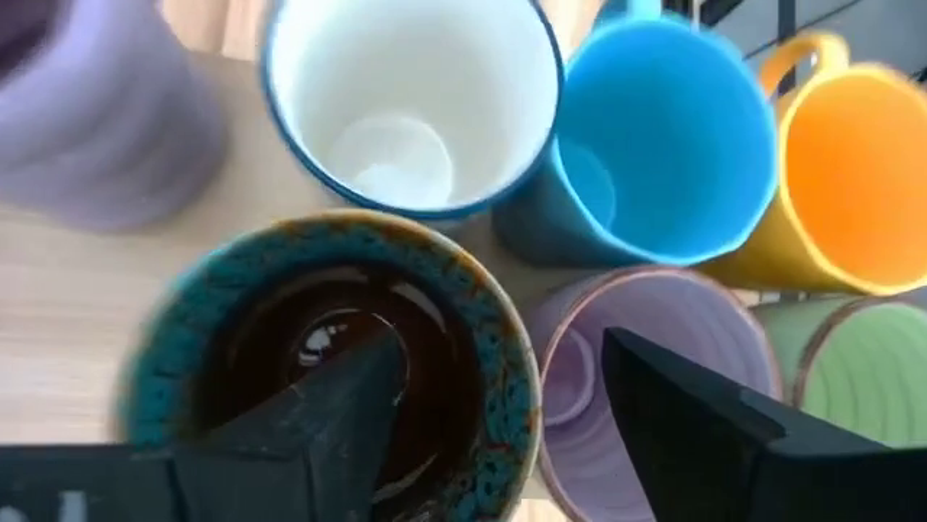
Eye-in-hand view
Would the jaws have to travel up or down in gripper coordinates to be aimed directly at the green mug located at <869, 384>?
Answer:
down
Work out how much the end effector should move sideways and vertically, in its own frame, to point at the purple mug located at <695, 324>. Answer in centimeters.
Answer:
7.4cm to the right and 2.3cm down
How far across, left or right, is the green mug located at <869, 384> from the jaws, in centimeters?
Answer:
14.3cm to the right
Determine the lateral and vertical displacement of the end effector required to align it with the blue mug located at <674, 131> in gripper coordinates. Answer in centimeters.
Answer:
8.1cm to the right and 3.9cm up
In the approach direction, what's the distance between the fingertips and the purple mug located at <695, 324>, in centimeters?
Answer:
approx. 5.2cm
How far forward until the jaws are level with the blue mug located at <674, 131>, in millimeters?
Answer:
approx. 110mm
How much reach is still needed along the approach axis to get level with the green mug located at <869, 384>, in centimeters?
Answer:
approx. 5.0cm
